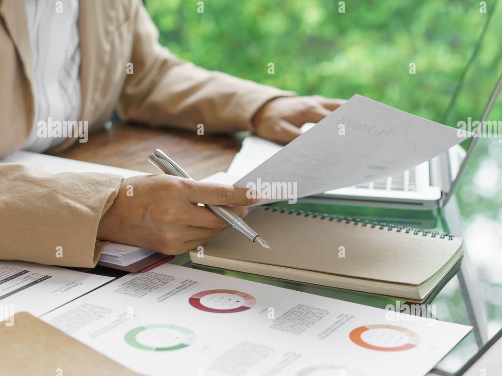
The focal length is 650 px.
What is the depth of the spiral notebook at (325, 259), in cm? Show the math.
Opposite edges: (218, 233), (450, 273)
Physical span ≈ 26.9 cm
Span in pixels = sqrt((450 - 218)^2 + (273 - 233)^2) = 235 px
Depth = focal length * physical span / span in pixels = 650 * 26.9 / 235 = 74.4 cm
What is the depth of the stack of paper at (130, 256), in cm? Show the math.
Opposite edges: (103, 248), (150, 256)
Physical span ≈ 5.4 cm
Span in pixels = sqrt((150 - 103)^2 + (256 - 248)^2) = 48 px
Depth = focal length * physical span / span in pixels = 650 * 5.4 / 48 = 73.1 cm
